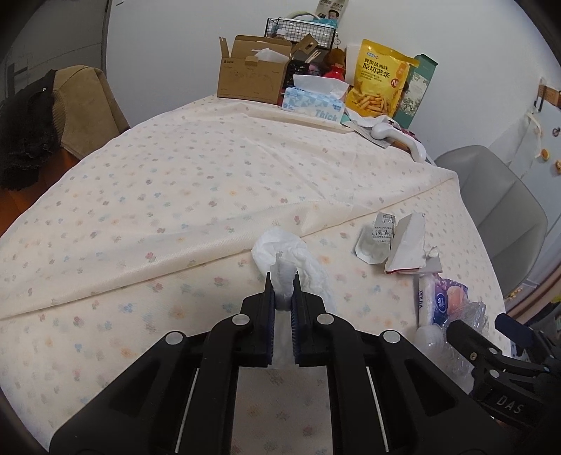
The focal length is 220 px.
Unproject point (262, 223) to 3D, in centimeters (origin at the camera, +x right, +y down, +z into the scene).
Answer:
(-1.4, 0.0, 17.6)

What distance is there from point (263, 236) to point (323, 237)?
0.206ft

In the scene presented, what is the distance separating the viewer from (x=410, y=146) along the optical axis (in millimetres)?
442

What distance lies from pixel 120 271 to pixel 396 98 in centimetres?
85.4

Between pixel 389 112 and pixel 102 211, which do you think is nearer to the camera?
pixel 102 211

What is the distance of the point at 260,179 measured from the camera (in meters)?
0.24

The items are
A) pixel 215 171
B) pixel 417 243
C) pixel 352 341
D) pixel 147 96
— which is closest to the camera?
pixel 352 341

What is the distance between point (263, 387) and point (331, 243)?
0.14 m

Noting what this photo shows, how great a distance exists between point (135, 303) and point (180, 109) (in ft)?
1.29

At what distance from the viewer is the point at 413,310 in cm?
16.1

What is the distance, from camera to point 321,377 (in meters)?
0.12

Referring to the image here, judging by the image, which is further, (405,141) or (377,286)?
(405,141)

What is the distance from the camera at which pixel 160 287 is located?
13.5 cm

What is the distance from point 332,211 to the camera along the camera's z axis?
0.21 m

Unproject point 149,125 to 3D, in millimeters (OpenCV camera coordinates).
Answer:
(-228, -172, 297)

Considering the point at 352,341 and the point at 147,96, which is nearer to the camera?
the point at 352,341

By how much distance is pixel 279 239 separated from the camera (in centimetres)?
17.2

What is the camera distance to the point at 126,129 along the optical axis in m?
0.40

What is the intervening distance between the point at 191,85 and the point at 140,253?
1106mm

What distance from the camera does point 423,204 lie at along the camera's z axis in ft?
0.99

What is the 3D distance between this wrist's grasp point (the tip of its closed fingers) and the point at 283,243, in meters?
0.04

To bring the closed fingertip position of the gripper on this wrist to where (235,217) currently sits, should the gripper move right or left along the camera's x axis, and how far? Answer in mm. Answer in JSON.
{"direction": "left", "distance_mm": 37}

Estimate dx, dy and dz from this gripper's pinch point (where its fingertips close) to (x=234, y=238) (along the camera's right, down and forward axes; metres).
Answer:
(-0.035, -0.024, 0.031)

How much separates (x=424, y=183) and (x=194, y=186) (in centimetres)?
37.1

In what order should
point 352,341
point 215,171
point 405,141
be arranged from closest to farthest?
point 352,341 < point 215,171 < point 405,141

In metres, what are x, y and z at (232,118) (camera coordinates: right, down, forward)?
(-0.086, -0.191, 0.352)

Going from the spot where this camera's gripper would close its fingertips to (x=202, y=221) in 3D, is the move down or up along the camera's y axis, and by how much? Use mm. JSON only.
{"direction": "up", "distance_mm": 37}
